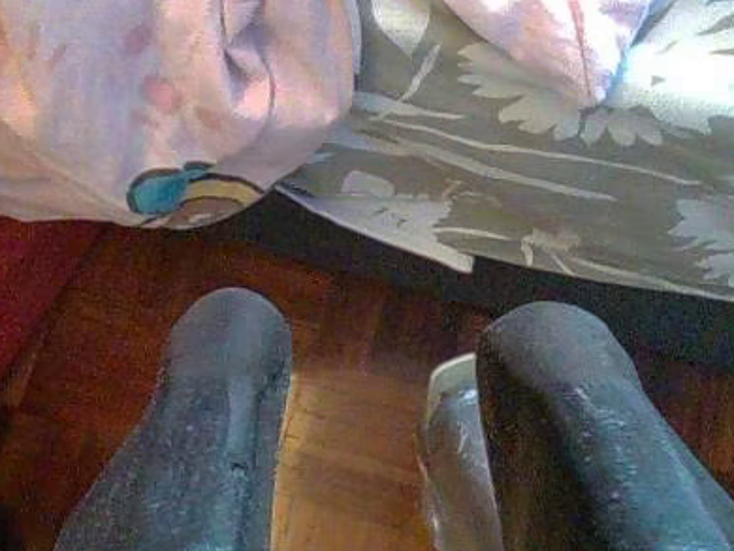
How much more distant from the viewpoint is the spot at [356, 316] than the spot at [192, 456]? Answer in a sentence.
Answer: The depth of the spot at [356, 316] exceeds that of the spot at [192, 456] by 63.8 cm.
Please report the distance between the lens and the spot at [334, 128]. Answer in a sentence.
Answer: The scene depth at the spot at [334, 128] is 35.9 cm.
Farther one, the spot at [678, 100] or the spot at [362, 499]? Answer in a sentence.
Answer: Between the spot at [678, 100] and the spot at [362, 499], the greater distance from the camera belongs to the spot at [362, 499].
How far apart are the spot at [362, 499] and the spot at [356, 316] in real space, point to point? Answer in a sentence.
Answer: The spot at [362, 499] and the spot at [356, 316] sit about 16.3 cm from each other.
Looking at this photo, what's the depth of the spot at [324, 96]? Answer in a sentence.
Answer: By my estimate, the spot at [324, 96] is 34.1 cm from the camera.
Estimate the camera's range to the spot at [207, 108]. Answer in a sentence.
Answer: The camera is separated from the spot at [207, 108] by 33.7 cm.
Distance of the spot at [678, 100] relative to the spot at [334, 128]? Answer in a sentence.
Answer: The 3D distance between the spot at [334, 128] and the spot at [678, 100] comes to 14.7 cm.
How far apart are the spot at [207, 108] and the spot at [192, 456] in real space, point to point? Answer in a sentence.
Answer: The real-world distance between the spot at [207, 108] and the spot at [192, 456] is approximately 29.2 cm.
